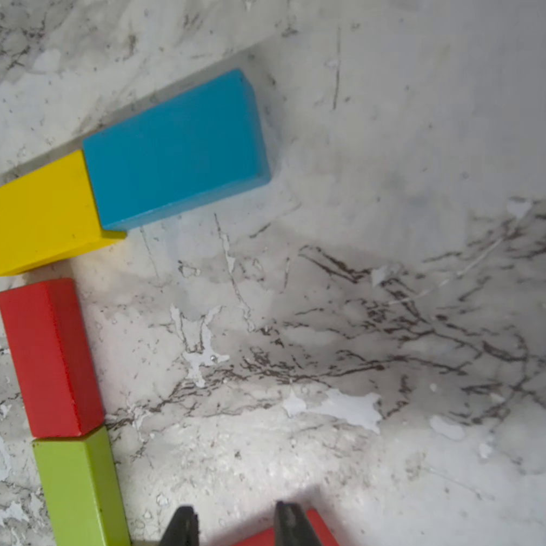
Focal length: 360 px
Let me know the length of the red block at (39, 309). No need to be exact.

~59 millimeters

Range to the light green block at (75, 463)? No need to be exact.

~152 millimeters

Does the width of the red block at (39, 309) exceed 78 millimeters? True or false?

false

